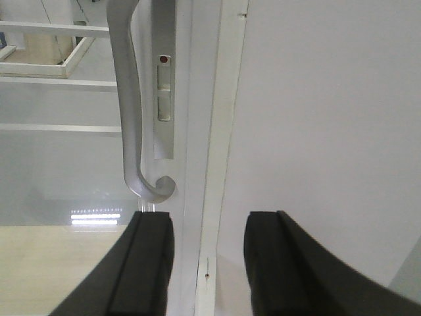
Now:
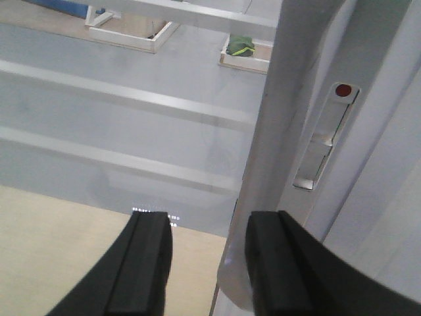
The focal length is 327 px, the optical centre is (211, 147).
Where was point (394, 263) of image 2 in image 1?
[220, 152]
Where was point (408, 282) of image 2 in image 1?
[234, 164]
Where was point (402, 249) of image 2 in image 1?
[221, 141]
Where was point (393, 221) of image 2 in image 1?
[208, 124]
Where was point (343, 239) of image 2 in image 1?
[193, 146]
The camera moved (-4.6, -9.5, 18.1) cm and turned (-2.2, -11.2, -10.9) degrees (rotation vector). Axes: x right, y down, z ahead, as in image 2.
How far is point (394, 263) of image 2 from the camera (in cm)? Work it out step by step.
Same point in image 1: (220, 152)
Lens distortion: small
Corrected for the turn = (220, 152) rotated by (2.2, 11.2, 10.9) degrees = (285, 147)
Parallax in y = 147 − 263 = -116 px
Pixels from centre = 147 − 147 = 0 px
Depth = (focal length × move down − pixels from centre × move ahead) / parallax = (327 × (-9.5) − 0 × 18.1) / (-116) = (-3106.5 − 0) / (-116) = -3106.5 / (-116) = 26.8 cm
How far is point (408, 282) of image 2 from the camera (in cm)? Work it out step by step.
Same point in image 1: (234, 164)
Lens distortion: small
Corrected for the turn = (234, 164) rotated by (2.2, 11.2, 10.9) degrees = (297, 162)
Parallax in y = 162 − 282 = -120 px
Pixels from centre = 162 − 147 = 15 px
Depth = (focal length × move down − pixels from centre × move ahead) / parallax = (327 × (-9.5) − 15 × 18.1) / (-120) = (-3106.5 − 271.5) / (-120) = -3378 / (-120) = 28.1 cm
